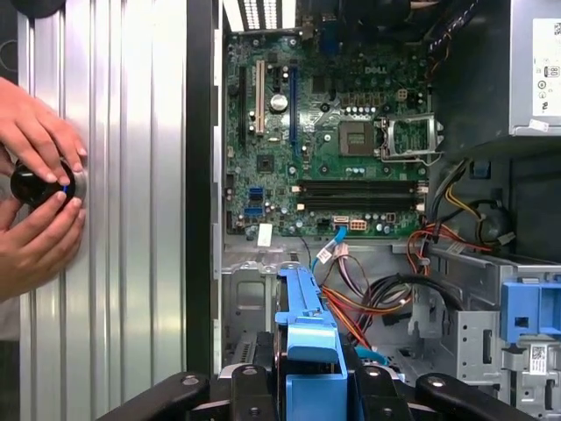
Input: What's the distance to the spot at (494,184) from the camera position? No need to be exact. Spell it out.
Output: Four hundred twenty-six millimetres
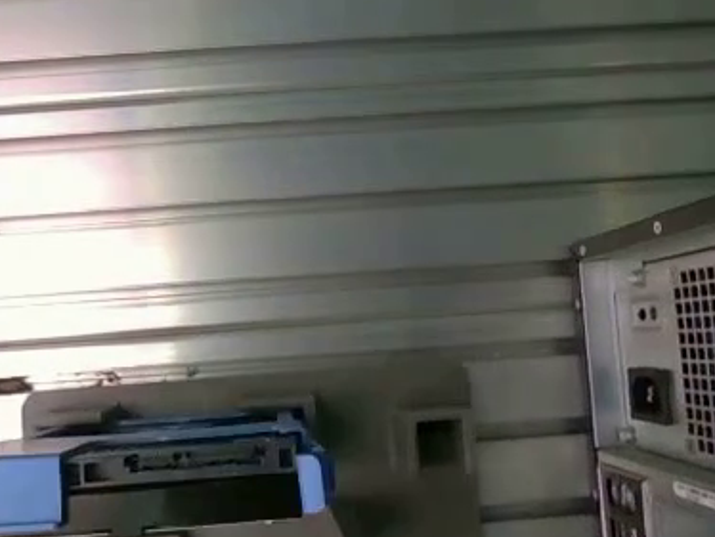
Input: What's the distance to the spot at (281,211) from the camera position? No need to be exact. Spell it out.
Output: Three hundred eighty millimetres
